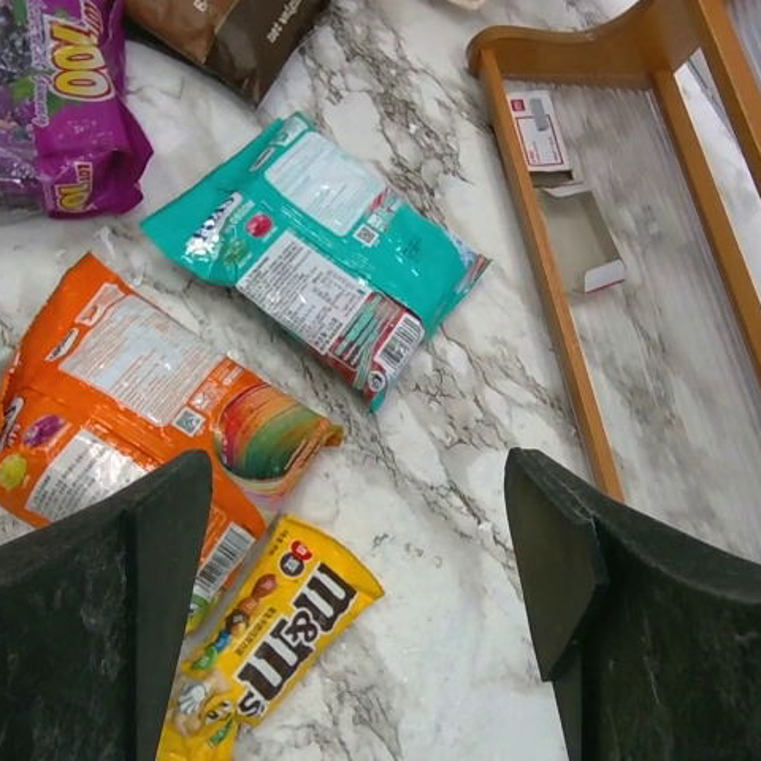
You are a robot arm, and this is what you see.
The brown packet at [241, 40] sits 33.6 cm from the gripper's fingertips.
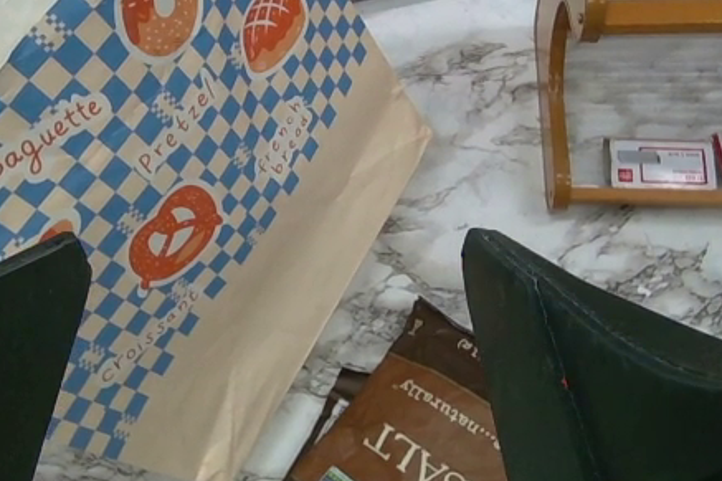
The blue-checked paper bag at [202, 113] sits 15.6 cm from the gripper's fingertips.
